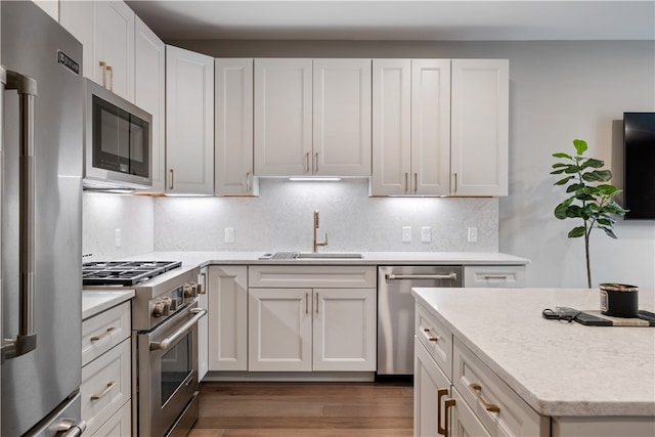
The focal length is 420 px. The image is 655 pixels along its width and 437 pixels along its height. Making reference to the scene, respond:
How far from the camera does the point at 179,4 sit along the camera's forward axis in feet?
9.62

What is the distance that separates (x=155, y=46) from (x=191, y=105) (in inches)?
18.1

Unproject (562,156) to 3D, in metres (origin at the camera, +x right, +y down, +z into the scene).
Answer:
(1.75, -0.47, 3.15)

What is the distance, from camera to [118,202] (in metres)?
2.86

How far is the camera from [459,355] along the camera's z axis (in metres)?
1.21

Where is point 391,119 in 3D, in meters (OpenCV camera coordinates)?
(0.48, -0.75, 3.17)

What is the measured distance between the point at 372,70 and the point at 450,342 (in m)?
2.39

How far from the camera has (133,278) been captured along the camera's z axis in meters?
1.81

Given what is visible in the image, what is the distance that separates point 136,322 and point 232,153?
170 cm

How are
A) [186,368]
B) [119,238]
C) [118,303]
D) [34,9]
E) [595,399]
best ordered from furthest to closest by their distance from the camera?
[119,238]
[186,368]
[118,303]
[34,9]
[595,399]

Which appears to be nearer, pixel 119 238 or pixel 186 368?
pixel 186 368

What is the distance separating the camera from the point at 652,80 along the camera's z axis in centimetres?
351

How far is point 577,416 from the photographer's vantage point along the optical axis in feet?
2.34

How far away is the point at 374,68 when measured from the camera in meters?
3.15

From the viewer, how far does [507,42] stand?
353 centimetres

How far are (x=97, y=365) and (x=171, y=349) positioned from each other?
575 millimetres

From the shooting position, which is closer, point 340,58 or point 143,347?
point 143,347

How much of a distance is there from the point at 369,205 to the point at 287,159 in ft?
2.64

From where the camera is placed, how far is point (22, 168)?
909mm

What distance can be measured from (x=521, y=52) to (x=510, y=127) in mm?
633

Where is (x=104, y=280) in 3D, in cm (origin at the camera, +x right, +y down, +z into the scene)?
(-95, 27, 180)

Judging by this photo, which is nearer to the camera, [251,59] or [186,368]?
[186,368]

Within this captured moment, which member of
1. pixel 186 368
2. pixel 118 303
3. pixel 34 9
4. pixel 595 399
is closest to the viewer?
pixel 595 399
